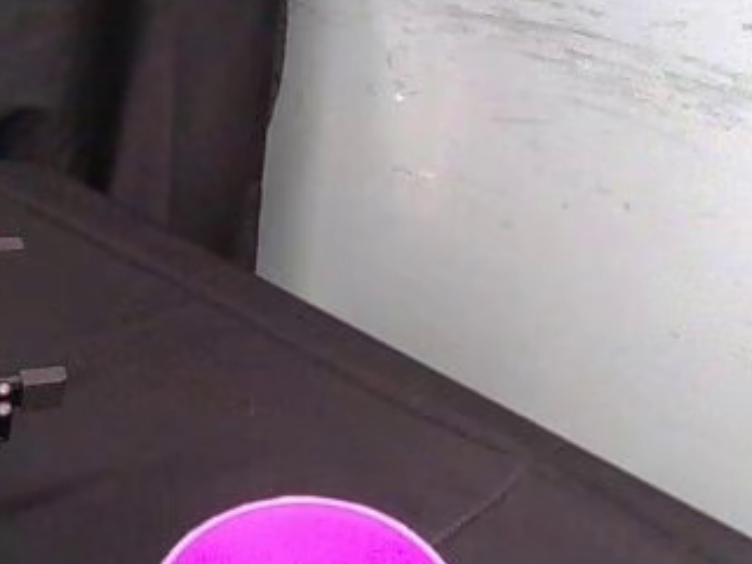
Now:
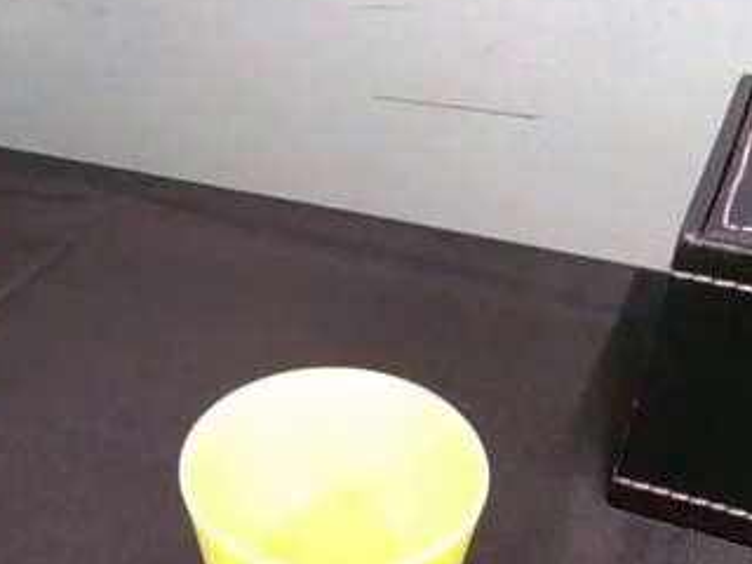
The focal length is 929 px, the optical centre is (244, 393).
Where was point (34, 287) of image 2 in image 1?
[467, 542]
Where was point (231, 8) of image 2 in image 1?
[640, 261]
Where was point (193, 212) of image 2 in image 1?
[612, 501]
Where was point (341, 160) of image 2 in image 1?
[706, 425]
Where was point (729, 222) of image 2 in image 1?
out of view
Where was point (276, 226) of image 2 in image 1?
[693, 542]
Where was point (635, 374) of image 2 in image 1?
out of view
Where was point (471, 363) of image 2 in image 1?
out of view
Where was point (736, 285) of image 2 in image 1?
out of view
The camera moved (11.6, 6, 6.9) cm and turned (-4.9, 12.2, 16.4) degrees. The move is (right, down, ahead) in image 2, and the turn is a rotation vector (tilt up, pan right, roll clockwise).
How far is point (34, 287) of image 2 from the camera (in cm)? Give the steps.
In image 1: (467, 542)
Lens distortion: small
With the camera's turn undone = (467, 542) rotated by (4.9, -12.2, -16.4) degrees = (287, 420)
Disparity in x = 287 - 34 = 253 px
Pixels from centre = 287 - 244 = 43 px
Depth = (focal length * move right - pixels from centre * move ahead) / disparity = (929 * 11.6 - 43 * 6.9) / 253 = (10776.4 - 296.7) / 253 = 10479.7 / 253 = 41.4 cm
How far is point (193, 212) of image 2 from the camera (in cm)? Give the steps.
In image 1: (612, 501)
Lens distortion: small
With the camera's turn undone = (612, 501) rotated by (4.9, -12.2, -16.4) degrees = (403, 343)
Disparity in x = 403 - 193 = 210 px
Pixels from centre = 403 - 244 = 159 px
Depth = (focal length * move right - pixels from centre * move ahead) / disparity = (929 * 11.6 - 159 * 6.9) / 210 = (10776.4 - 1097.1) / 210 = 9679.3 / 210 = 46.1 cm
